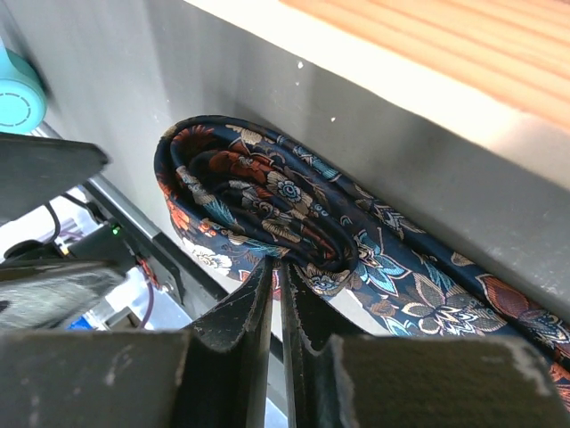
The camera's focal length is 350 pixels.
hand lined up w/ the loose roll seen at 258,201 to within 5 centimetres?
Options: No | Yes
Yes
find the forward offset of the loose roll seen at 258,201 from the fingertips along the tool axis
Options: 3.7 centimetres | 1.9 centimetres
1.9 centimetres
